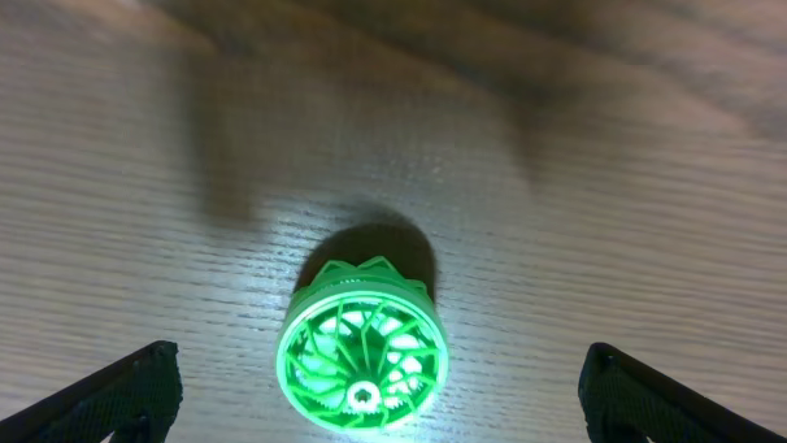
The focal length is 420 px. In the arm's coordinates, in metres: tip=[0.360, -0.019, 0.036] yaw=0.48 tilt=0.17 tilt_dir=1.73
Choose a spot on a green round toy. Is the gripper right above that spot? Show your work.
Green round toy: at (361, 350)
Spot straight below the gripper: (366, 315)
Error right in the picture ≈ -0.001 m
Error up in the picture ≈ -0.009 m
Picture right, in the arm's axes = (cos(yaw), sin(yaw)) = (cos(0.48), sin(0.48)) = (0.887, 0.462)
Picture up, in the arm's axes = (-sin(yaw), cos(yaw)) = (-0.462, 0.887)
Move = error right · picture right + error up · picture up = -0.001 · (0.887, 0.462) + (-0.009) · (-0.462, 0.887) = (0.003, -0.008) m
Target = tip + move = (0.360, -0.019) + (0.003, -0.008) = (0.363, -0.027) m
Distance to move = √(0.003² + (-0.008)²) = 0.009 m
Lined up (within 0.02 m)? 0.009 < 0.02, so yes
